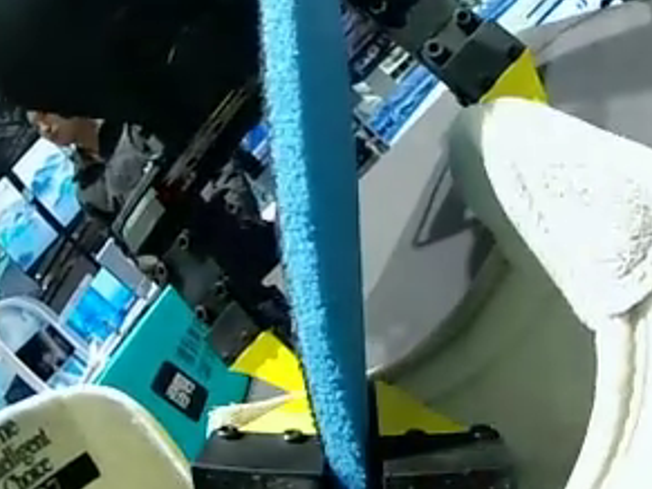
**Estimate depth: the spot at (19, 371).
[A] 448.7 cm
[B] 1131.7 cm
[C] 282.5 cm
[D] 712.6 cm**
A

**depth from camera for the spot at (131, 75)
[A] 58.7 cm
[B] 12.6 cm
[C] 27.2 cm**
B

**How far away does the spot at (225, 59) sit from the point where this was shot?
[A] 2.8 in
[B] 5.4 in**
B

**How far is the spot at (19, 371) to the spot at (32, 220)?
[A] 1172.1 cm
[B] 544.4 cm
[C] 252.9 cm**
C

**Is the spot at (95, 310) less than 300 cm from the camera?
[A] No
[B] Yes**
A

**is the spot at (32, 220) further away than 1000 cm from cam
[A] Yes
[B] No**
B

